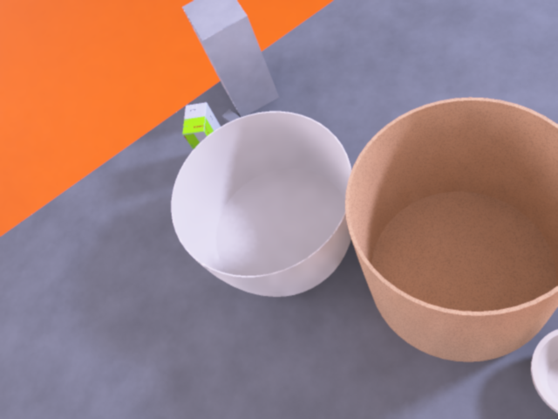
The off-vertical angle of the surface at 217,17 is 90°.
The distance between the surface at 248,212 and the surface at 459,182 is 26.2 centimeters.
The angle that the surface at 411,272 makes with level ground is 0°.
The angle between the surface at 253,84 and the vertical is 0°.
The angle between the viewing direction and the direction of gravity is 31°.
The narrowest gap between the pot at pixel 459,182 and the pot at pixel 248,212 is 1.1 centimeters.
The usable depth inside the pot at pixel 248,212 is 10.5 centimeters.
